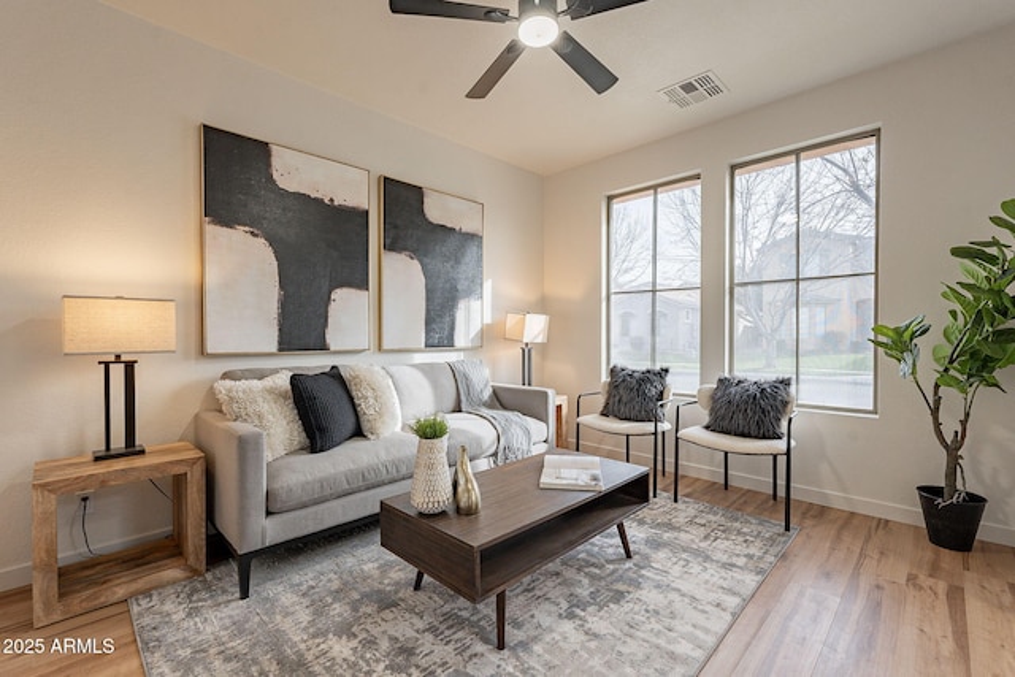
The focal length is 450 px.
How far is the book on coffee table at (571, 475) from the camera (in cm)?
226.0
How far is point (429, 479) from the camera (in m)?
1.768
